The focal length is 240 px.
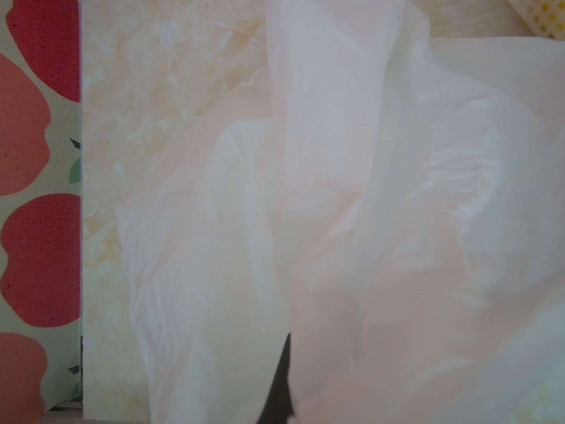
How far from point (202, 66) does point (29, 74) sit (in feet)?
0.895

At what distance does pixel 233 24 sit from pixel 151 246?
0.300 metres

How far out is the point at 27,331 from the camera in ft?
1.156

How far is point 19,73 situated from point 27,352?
0.367 m

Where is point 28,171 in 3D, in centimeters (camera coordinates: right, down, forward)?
(-36.4, -5.5, 36.7)

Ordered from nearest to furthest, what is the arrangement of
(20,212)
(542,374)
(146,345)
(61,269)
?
(542,374), (146,345), (20,212), (61,269)

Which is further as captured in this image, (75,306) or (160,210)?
(75,306)

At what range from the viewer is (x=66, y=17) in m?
0.439

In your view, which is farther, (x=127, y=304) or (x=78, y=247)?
(x=78, y=247)

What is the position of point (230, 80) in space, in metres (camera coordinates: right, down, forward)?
(-0.068, -0.162, 0.316)

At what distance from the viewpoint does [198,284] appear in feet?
1.015

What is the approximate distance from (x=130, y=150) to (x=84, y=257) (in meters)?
0.155

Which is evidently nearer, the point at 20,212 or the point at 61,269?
the point at 20,212

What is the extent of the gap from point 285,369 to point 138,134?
0.373m

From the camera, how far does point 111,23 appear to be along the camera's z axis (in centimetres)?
37.7

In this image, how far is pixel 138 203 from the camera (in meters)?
0.338

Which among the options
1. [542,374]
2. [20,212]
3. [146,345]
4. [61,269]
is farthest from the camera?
[61,269]

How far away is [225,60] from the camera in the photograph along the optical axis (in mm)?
319

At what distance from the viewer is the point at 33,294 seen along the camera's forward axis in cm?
36.1

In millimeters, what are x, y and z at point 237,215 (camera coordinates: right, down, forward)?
(-56, 4, 308)

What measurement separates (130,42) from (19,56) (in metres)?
0.160

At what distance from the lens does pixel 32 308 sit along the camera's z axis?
0.359 meters

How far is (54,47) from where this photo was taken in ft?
1.364
